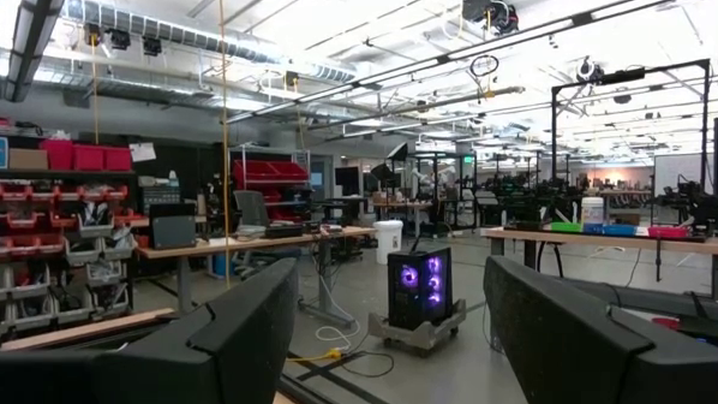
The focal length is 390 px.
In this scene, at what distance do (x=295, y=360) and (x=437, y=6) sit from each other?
3187 mm

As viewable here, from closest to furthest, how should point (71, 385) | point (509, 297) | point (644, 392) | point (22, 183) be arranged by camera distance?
point (71, 385)
point (644, 392)
point (509, 297)
point (22, 183)

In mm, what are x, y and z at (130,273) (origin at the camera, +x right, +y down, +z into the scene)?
(-1229, 384, 2046)

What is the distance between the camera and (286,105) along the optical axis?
198.94 inches

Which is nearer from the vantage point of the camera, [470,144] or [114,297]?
[114,297]

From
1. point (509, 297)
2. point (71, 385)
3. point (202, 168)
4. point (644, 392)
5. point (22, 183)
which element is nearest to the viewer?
point (71, 385)

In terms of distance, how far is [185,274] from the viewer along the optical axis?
2418 millimetres

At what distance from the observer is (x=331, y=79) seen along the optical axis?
476.0 centimetres

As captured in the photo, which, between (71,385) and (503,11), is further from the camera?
(503,11)

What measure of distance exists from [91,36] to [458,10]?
335.5 cm

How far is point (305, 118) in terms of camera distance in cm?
516.1

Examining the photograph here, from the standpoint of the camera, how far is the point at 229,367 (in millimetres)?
62

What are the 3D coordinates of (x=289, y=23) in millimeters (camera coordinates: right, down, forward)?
(-689, -1773, 3849)

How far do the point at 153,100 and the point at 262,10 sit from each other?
1.976m

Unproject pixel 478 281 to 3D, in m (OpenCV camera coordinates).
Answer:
(1.159, 0.777, 3.785)

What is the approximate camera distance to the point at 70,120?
4.369 metres

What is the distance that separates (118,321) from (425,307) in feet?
6.593

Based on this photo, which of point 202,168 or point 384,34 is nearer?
point 384,34

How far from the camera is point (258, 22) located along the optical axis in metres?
3.792

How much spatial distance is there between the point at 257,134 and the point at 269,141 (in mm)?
180

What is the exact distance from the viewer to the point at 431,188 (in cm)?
514.7

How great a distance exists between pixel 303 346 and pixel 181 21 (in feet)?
9.679

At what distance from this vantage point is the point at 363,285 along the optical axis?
12.685 feet
